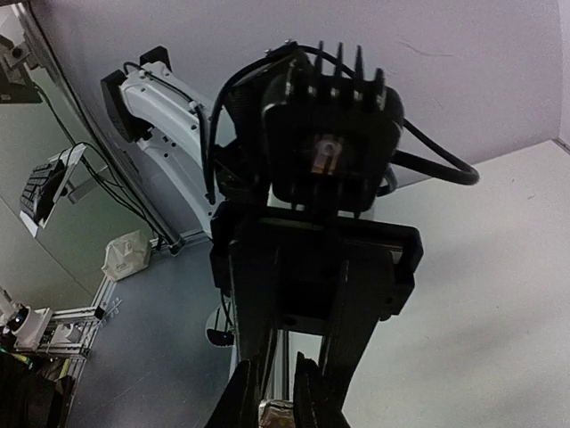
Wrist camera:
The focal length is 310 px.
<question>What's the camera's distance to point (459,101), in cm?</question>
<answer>54 centimetres</answer>
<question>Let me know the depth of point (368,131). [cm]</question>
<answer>7 centimetres</answer>
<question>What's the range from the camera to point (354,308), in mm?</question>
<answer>107 millimetres</answer>
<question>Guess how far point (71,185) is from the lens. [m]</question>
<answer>0.63 metres</answer>
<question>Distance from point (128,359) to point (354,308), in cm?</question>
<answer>62 centimetres</answer>
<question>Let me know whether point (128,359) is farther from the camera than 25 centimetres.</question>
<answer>yes</answer>
